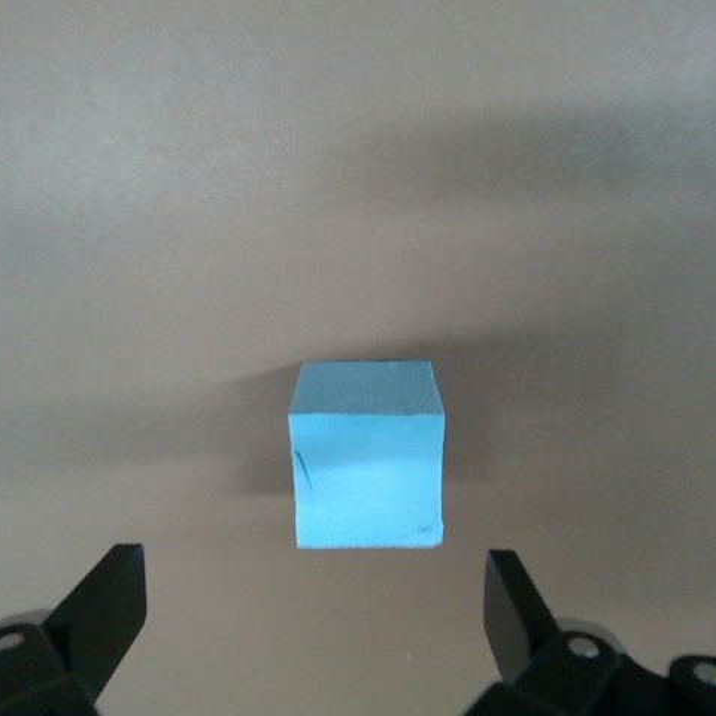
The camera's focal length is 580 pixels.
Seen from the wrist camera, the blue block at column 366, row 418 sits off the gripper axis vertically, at 1.5 inches up.
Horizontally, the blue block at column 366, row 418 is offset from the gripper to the right.
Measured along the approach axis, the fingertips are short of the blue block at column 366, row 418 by 1.9 inches.
